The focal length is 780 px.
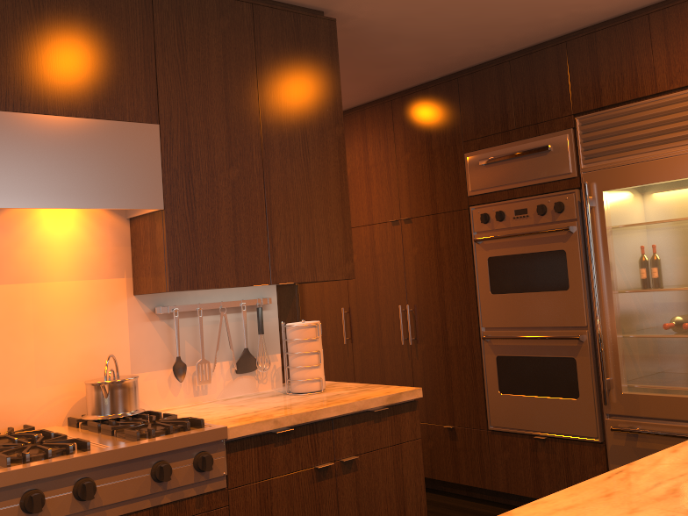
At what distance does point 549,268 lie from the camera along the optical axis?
414 centimetres

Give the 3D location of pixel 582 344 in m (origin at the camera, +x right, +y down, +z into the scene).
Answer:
(1.24, 0.45, 4.00)

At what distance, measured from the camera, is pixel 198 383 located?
3.23 m

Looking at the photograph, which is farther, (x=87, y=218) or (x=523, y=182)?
(x=523, y=182)

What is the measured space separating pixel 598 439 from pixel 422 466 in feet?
4.17

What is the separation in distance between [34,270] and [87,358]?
0.38 m

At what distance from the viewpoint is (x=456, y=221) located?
4668 millimetres

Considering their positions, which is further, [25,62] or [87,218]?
[87,218]

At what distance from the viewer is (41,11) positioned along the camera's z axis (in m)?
2.67

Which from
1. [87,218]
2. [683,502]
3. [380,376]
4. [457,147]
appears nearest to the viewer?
[683,502]

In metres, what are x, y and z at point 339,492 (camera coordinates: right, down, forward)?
(-0.02, 0.85, 2.88)

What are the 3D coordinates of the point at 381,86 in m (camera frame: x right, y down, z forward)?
(0.24, -1.09, 4.91)

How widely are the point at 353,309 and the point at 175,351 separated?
7.75 ft

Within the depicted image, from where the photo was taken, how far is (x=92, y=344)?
302 cm

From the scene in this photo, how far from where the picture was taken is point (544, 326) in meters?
4.18

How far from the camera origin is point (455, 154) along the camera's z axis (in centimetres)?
466

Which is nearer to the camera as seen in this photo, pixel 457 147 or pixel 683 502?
pixel 683 502

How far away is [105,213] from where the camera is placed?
308 centimetres

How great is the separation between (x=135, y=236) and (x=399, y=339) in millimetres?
2405

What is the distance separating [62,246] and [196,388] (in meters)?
0.79

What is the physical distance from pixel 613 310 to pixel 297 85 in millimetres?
1906

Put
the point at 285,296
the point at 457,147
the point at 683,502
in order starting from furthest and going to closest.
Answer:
the point at 457,147, the point at 285,296, the point at 683,502

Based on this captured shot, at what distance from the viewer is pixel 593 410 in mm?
3964
